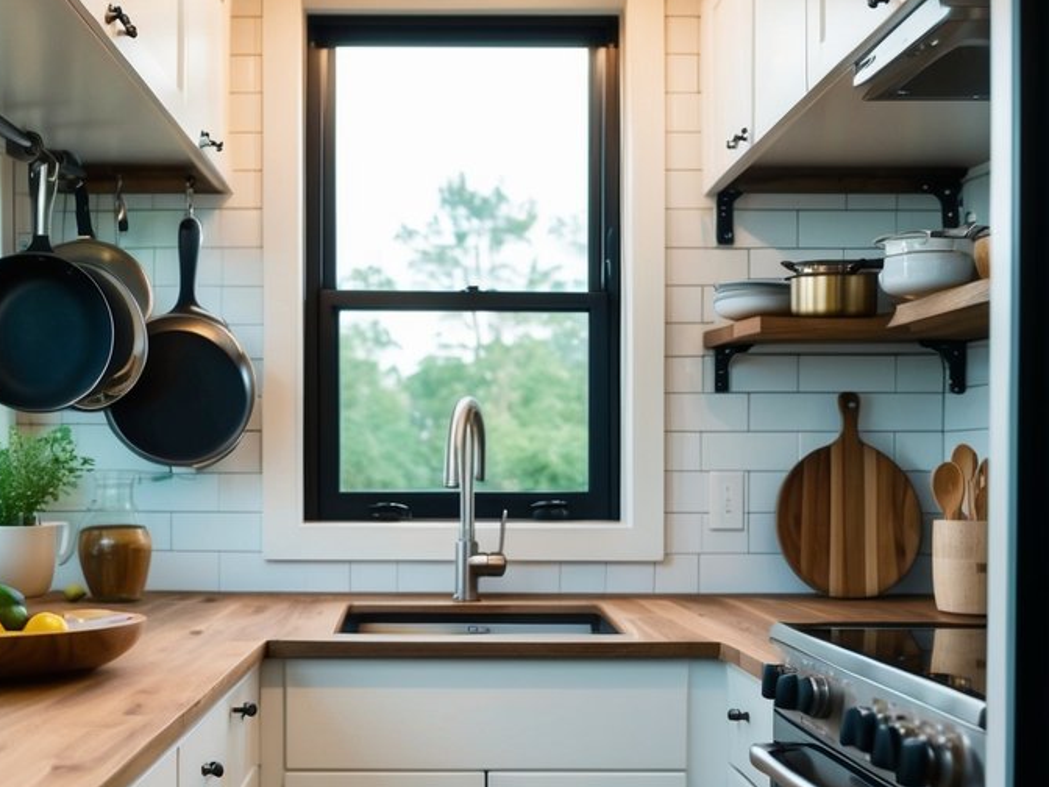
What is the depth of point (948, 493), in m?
2.555
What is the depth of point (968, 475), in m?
2.540
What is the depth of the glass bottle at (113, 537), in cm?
280.5
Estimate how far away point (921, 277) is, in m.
2.232
